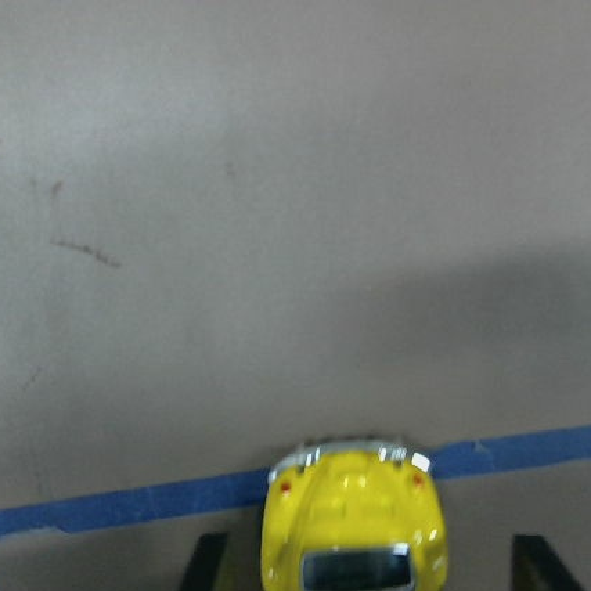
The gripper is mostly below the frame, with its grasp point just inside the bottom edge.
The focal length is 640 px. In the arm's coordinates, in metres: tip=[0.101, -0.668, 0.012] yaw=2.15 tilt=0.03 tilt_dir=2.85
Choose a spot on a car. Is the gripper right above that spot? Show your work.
Car: at (353, 543)
Going straight down, the gripper lands at: (369, 564)
Error right in the picture ≈ -0.005 m
Error up in the picture ≈ 0.011 m
Picture right, in the arm's axes = (cos(yaw), sin(yaw)) = (cos(2.15), sin(2.15)) = (-0.547, 0.837)
Picture up, in the arm's axes = (-sin(yaw), cos(yaw)) = (-0.837, -0.547)
Move = error right * picture right + error up * picture up = -0.005 * (-0.547, 0.837) + 0.011 * (-0.837, -0.547) = (-0.006, -0.010) m
New position = tip + move = (0.101, -0.668) + (-0.006, -0.010) = (0.095, -0.678) m
Distance to move = sqrt((-0.006)^2 + (-0.010)^2) = 0.012 m
Lined up (within 0.02 m)? 0.012 < 0.02, so yes
